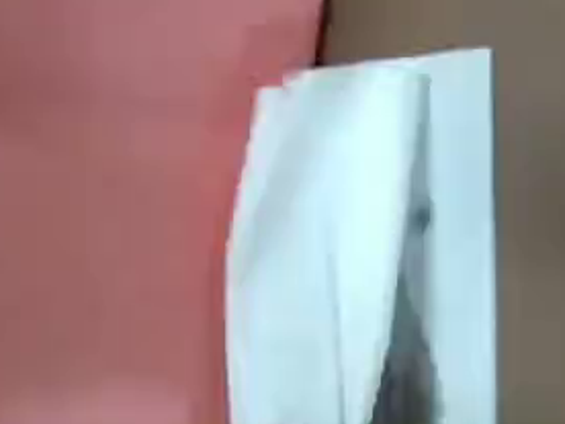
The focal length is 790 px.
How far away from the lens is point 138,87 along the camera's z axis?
0.161 meters

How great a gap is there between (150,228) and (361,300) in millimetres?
48

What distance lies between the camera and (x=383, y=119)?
163 mm

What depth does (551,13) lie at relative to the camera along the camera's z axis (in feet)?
0.460

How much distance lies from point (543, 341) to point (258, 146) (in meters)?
0.074

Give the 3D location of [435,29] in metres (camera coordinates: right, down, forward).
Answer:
(0.032, -0.038, 0.163)

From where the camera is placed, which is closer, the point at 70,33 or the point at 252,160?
the point at 70,33

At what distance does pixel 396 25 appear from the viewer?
0.564 feet

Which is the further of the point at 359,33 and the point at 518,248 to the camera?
the point at 359,33

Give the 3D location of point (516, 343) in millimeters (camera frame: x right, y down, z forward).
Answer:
(46, 26, 151)

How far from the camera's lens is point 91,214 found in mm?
163

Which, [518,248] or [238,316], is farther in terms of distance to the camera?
[238,316]

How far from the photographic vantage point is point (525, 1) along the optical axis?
14.5 centimetres

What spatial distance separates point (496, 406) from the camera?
15.5 centimetres

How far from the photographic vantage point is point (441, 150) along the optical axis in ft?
0.532

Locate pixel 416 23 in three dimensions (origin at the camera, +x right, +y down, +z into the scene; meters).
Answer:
(0.029, -0.040, 0.167)

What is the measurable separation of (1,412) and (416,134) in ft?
0.325

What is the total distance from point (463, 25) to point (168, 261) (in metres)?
0.081

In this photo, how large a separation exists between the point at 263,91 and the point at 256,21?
0.015m

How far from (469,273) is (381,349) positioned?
0.077ft

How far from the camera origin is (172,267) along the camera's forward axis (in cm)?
18.1
